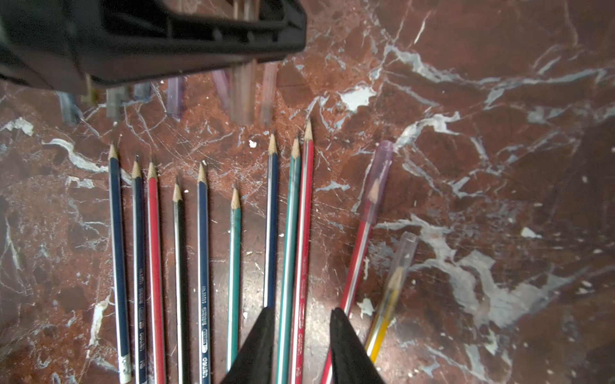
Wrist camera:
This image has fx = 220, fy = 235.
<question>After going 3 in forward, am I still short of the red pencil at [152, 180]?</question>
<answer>yes</answer>
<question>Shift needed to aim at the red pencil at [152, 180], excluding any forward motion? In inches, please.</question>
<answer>4.7 in left / 0.8 in up</answer>
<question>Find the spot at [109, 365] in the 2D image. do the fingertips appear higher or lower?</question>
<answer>higher</answer>
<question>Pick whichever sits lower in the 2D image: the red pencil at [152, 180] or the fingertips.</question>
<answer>the fingertips</answer>
